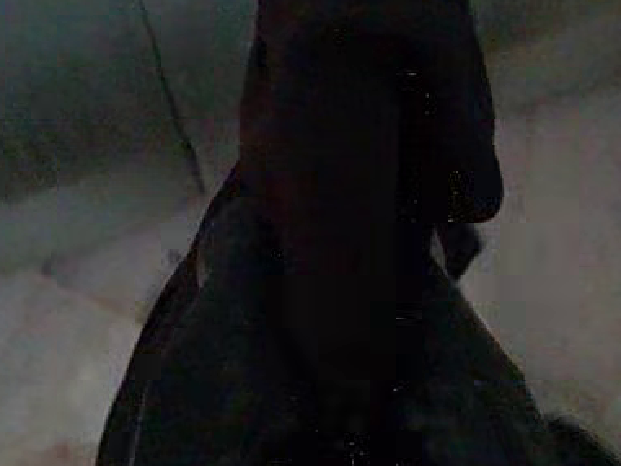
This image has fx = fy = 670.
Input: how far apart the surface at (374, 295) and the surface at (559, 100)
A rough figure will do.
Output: about 87 cm
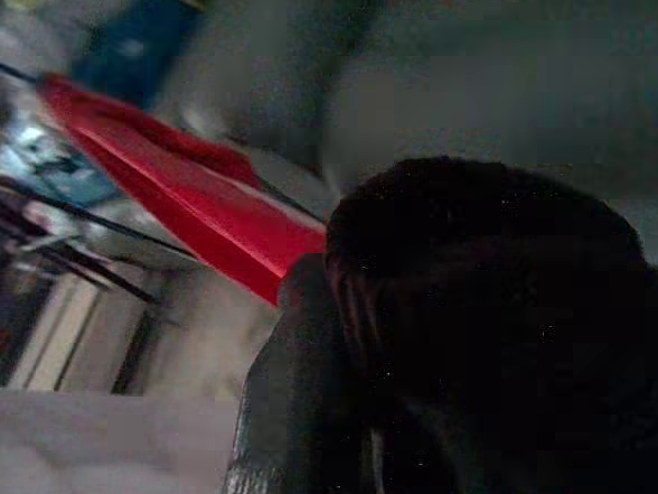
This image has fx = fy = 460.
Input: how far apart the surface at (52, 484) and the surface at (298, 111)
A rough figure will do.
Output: about 52 cm
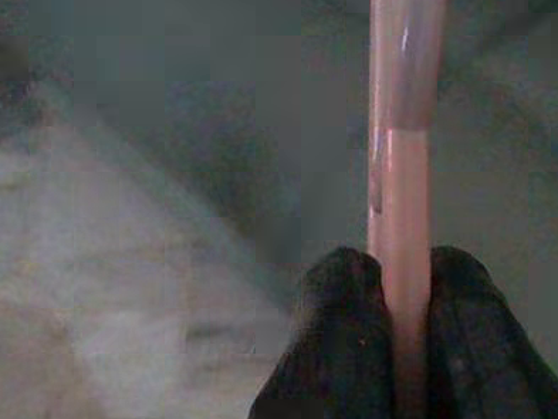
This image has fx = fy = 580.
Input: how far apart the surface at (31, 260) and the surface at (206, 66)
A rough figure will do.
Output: about 50 cm
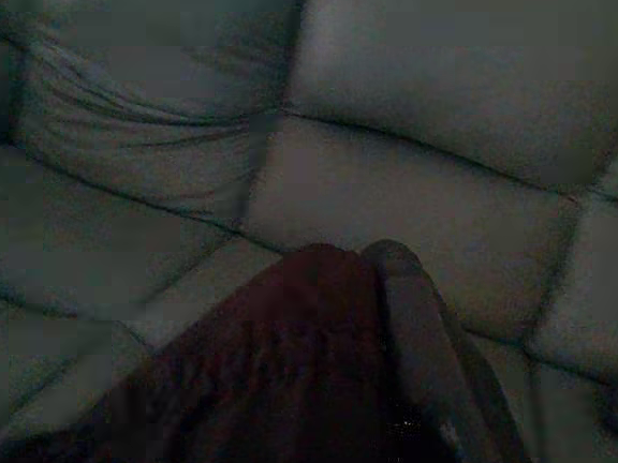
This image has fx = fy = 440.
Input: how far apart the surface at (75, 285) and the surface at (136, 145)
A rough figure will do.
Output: about 27 cm
